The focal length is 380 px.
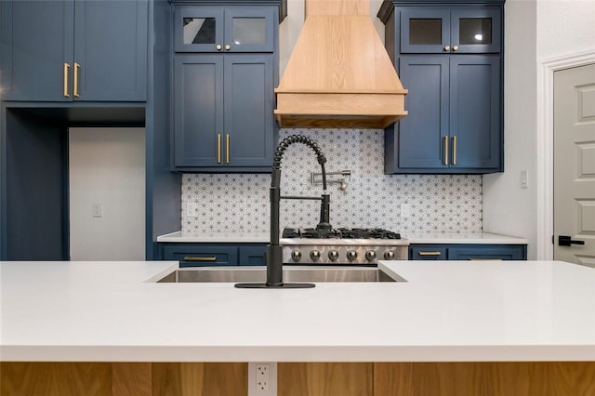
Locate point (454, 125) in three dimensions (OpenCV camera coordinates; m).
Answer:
(1.22, -0.57, 2.96)

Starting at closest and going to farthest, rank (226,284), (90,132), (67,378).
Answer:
(67,378) < (226,284) < (90,132)

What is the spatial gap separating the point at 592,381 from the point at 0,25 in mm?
3529

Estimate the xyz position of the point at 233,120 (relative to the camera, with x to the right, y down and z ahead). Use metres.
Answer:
(-0.49, -0.60, 2.92)

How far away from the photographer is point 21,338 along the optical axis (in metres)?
0.71

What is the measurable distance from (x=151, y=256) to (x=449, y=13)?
9.39ft

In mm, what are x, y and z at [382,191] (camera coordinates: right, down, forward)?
(739, -52, 3297)

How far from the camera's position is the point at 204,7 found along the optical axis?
9.56ft

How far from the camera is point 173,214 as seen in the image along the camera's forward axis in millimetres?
3057

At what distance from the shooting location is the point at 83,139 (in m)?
3.15

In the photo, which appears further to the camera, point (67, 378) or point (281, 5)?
point (281, 5)

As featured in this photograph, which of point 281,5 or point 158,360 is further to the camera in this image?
point 281,5

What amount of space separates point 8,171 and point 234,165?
4.91 feet

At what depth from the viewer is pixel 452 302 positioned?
3.14 ft

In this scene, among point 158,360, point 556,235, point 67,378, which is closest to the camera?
point 158,360

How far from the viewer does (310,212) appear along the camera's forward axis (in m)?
3.29

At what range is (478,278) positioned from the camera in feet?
4.14

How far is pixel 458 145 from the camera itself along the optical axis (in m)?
2.96

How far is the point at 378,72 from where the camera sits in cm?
271

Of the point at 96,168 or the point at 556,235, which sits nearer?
the point at 556,235

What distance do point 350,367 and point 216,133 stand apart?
232cm

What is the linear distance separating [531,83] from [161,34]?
265 centimetres

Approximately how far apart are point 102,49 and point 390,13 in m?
2.16
